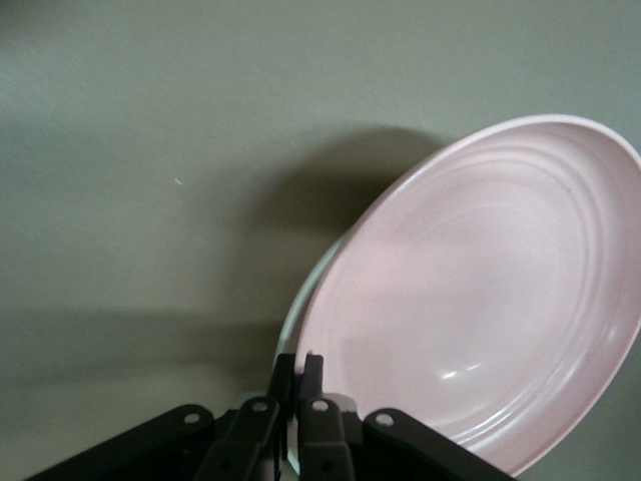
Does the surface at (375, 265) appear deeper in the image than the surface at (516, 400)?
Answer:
Nope.
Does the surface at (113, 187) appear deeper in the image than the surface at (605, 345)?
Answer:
Nope.
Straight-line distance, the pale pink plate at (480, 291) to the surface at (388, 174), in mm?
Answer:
73 mm.
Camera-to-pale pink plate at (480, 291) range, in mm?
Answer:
179 mm.
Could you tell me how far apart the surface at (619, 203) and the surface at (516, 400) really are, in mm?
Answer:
112 mm.
